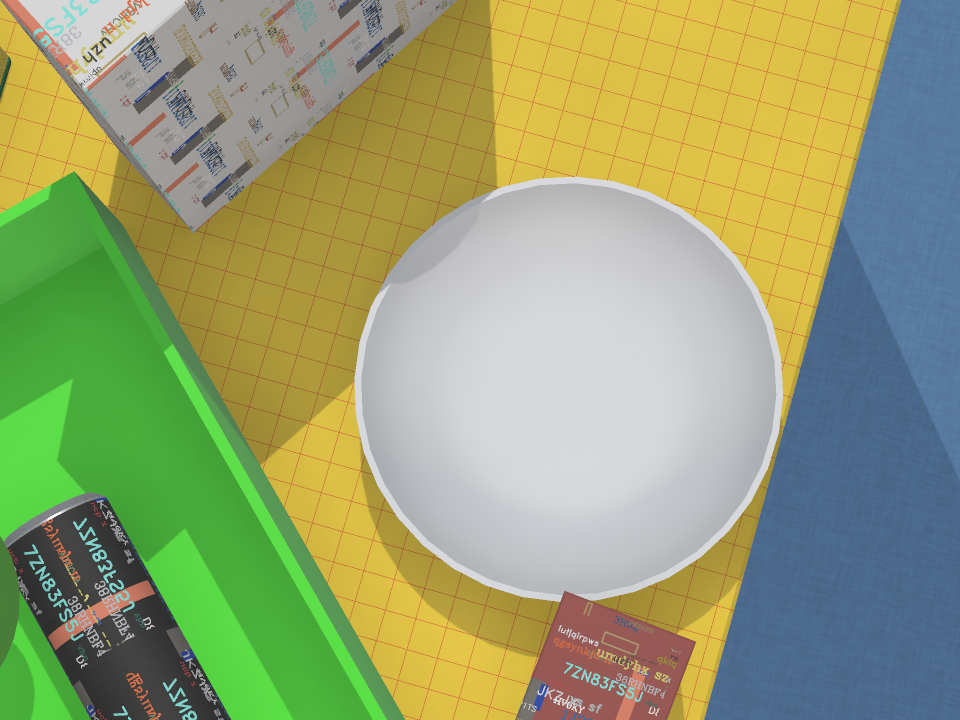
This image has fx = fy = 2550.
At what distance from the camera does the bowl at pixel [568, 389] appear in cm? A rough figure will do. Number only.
116

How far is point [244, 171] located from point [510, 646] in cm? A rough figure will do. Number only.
25

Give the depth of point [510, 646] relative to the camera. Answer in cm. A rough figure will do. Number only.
115

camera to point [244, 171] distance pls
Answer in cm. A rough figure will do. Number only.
116

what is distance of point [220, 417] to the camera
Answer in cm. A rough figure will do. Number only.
109

